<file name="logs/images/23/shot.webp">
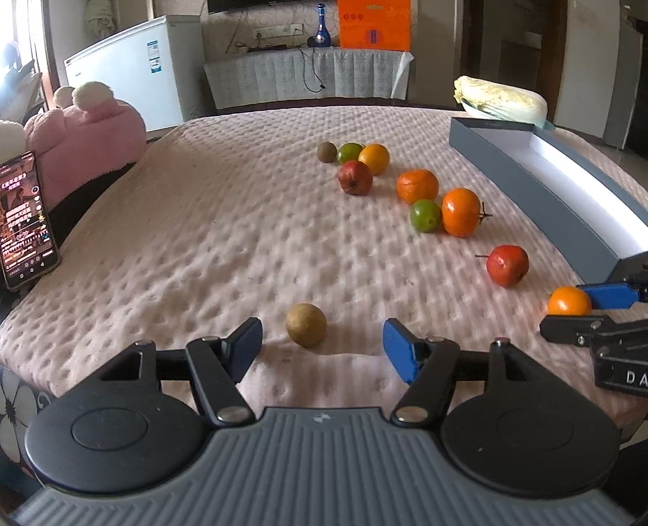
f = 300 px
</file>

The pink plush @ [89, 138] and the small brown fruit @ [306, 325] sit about three hundred sixty-seven millimetres from each other.
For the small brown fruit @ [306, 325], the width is twenty-three millimetres.
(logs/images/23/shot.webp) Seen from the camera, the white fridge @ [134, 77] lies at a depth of one thousand two hundred sixty-four millimetres.
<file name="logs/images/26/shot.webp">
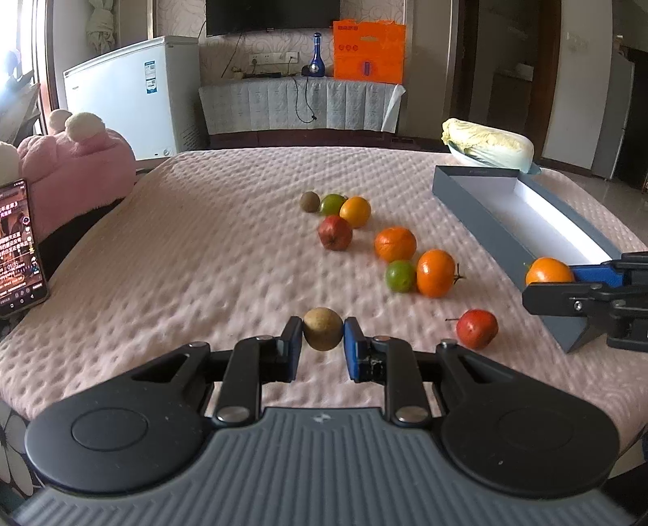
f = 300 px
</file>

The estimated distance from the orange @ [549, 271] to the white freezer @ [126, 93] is one thousand nine hundred sixty-four millimetres.
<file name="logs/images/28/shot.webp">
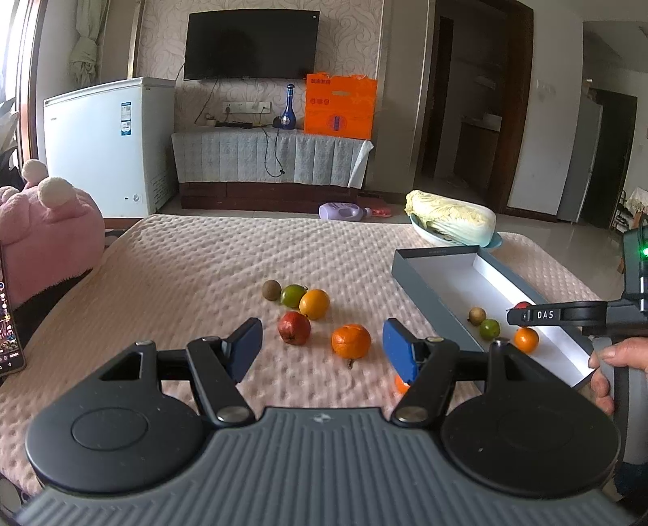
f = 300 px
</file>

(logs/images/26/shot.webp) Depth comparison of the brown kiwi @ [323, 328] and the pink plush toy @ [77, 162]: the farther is the pink plush toy.
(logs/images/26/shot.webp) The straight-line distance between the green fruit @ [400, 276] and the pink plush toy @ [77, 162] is four hundred sixteen millimetres.
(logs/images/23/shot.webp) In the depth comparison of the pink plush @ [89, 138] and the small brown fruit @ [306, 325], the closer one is the small brown fruit.
